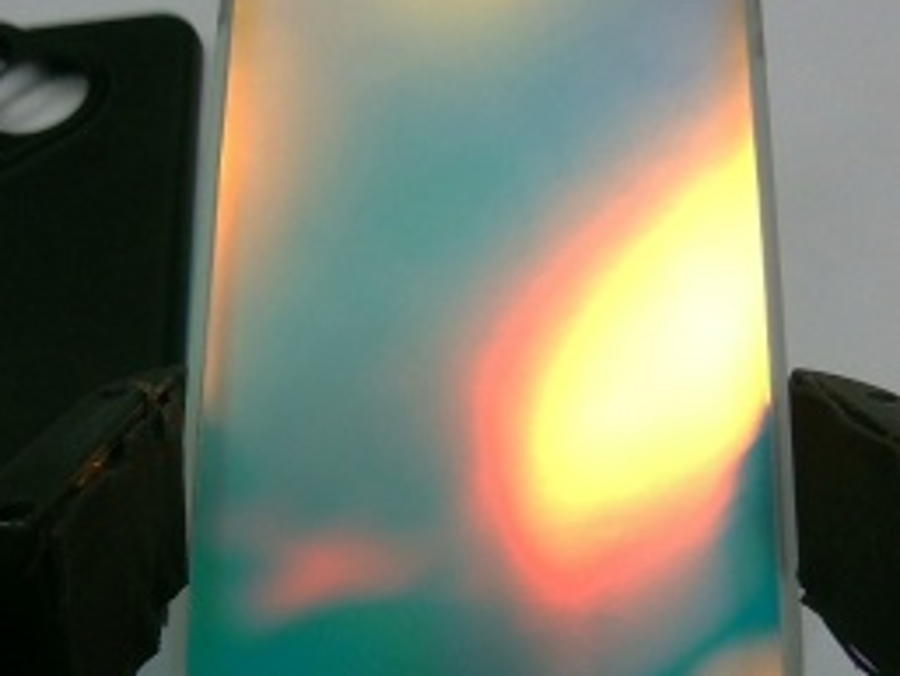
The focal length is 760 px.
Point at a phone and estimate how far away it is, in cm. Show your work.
Location: (492, 583)
Edge pixels: (197, 373), (779, 373)
Span in pixels = 779 - 197 = 582 px
True span ≈ 6.8 cm
Distance from the camera = focal length * true span / span in pixels = 760 * 6.8 / 582 = 8.9 cm
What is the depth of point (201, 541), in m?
0.088
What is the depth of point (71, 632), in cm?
6.7
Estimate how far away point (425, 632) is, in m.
0.085
